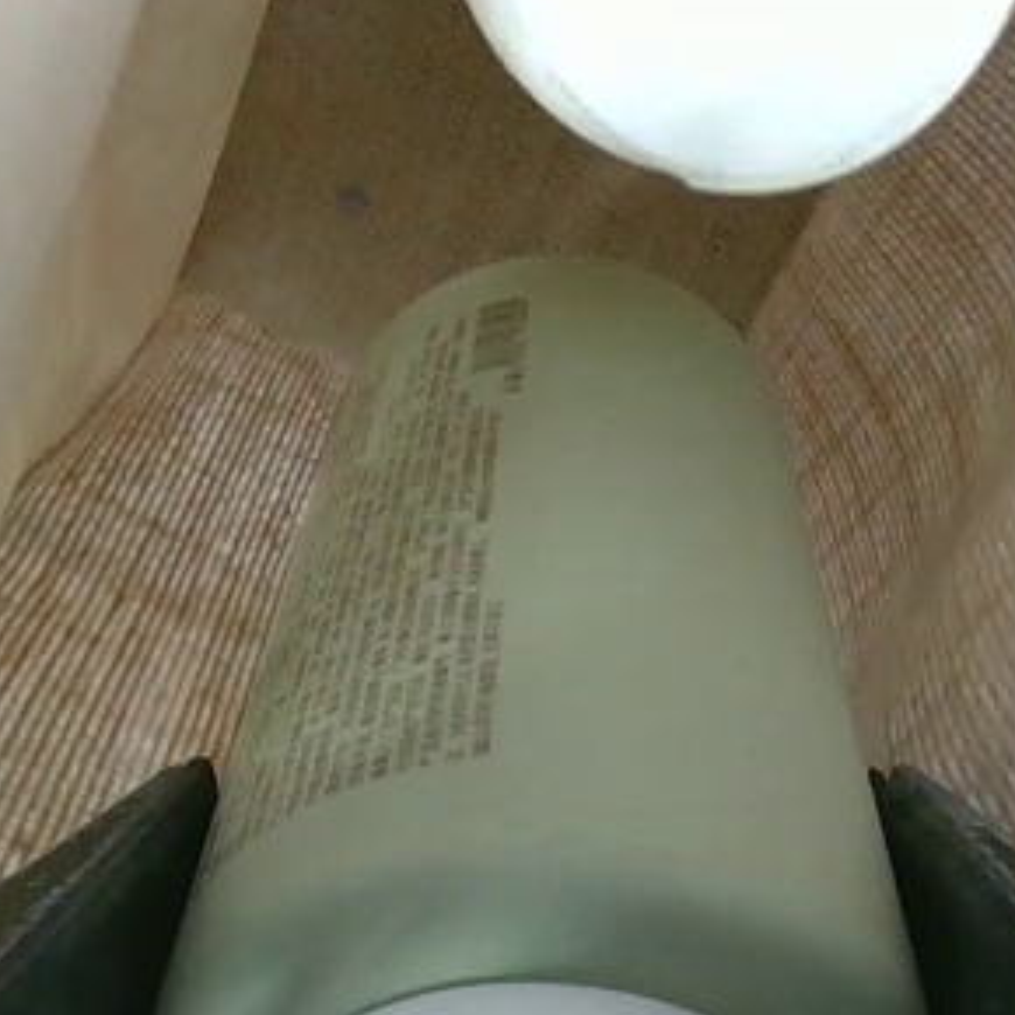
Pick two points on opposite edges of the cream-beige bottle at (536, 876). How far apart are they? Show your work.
Actual span ≈ 5.8 cm
Edge pixels: (204, 876), (890, 876)
Span in pixels = 890 - 204 = 686 px
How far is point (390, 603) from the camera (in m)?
0.132
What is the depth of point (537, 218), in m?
0.290
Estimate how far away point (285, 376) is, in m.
0.275
